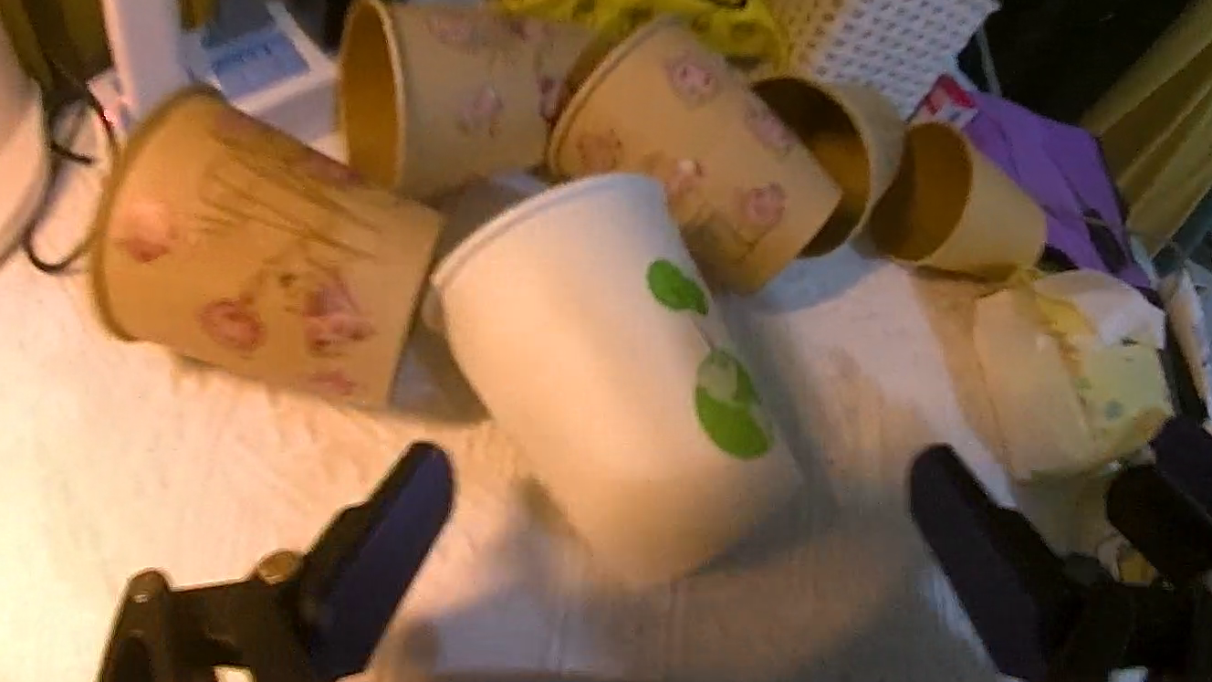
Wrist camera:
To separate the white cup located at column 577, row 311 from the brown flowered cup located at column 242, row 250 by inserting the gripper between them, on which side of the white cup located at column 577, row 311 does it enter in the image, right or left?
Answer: left
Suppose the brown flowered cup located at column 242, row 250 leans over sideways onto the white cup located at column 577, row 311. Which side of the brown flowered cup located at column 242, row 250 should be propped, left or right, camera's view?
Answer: right
